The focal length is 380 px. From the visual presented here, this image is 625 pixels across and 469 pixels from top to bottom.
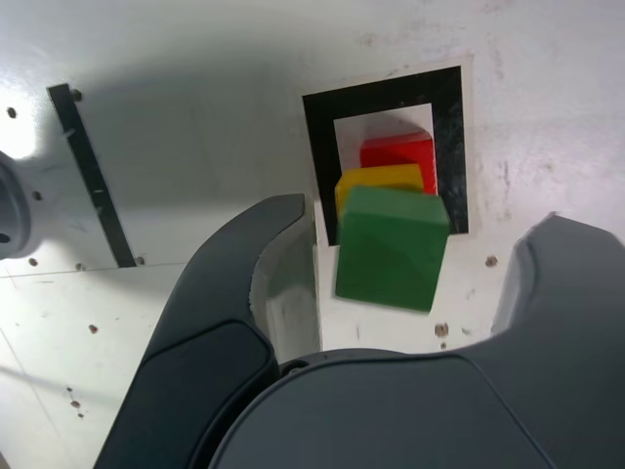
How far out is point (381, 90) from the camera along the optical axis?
0.237 m

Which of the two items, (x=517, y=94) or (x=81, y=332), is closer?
(x=517, y=94)

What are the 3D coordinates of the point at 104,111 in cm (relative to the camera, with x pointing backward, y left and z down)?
(-28.0, 15.2, -9.1)

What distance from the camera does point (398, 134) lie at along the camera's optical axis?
244mm

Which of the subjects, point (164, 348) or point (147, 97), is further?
point (147, 97)

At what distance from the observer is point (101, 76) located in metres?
0.271

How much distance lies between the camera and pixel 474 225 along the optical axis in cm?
25.6

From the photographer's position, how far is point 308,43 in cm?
23.5

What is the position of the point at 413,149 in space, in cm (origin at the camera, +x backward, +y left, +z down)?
(-20.8, -5.7, -4.6)

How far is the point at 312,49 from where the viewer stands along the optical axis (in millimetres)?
236

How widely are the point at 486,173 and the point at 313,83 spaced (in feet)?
0.408

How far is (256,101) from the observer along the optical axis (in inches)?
10.03

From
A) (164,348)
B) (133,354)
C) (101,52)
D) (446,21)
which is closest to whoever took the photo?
(164,348)

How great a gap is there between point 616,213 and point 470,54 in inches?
5.31

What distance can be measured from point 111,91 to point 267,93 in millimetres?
117

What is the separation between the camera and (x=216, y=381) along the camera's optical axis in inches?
2.51

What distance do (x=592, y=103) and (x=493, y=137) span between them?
54 millimetres

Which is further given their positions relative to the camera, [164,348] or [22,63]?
[22,63]

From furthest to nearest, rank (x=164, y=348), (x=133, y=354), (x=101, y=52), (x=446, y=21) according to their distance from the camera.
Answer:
(x=133, y=354) → (x=101, y=52) → (x=446, y=21) → (x=164, y=348)

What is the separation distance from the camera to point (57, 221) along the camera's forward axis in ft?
1.075

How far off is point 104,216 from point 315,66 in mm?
211

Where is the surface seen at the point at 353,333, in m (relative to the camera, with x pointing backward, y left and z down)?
(-0.308, -0.035, 0.080)

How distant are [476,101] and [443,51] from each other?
35 mm
